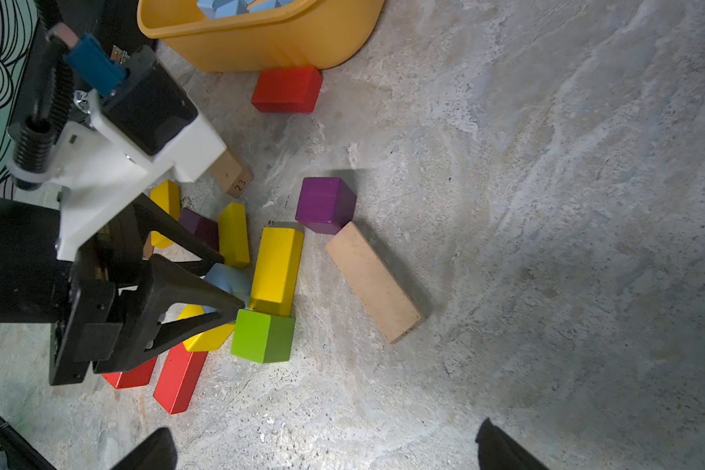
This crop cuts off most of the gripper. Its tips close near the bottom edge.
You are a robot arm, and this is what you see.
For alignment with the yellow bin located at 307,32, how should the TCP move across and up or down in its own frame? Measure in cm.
1.1 cm to the left, then 13.0 cm up.
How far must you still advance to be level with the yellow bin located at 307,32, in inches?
~7.8 in.
